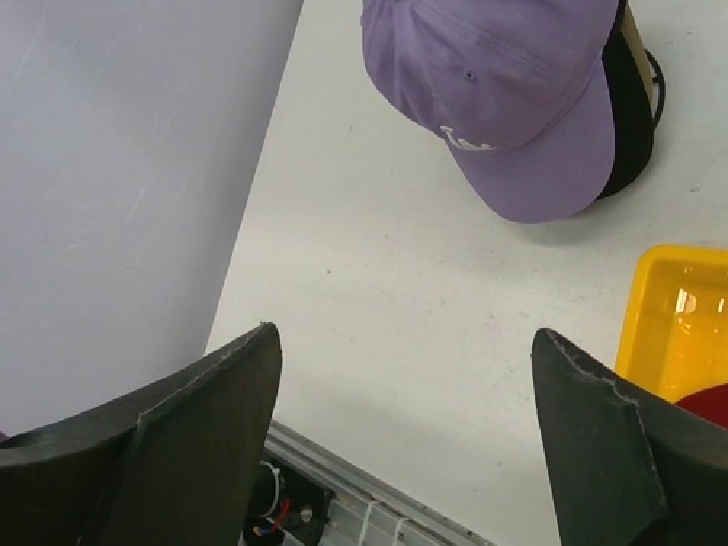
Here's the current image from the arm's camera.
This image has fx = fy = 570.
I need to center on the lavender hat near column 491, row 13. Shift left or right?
right
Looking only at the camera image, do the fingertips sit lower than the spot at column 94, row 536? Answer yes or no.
no
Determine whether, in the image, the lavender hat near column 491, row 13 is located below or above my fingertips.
above
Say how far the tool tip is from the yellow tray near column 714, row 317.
0.367 m
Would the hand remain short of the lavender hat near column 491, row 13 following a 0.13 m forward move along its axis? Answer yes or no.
yes
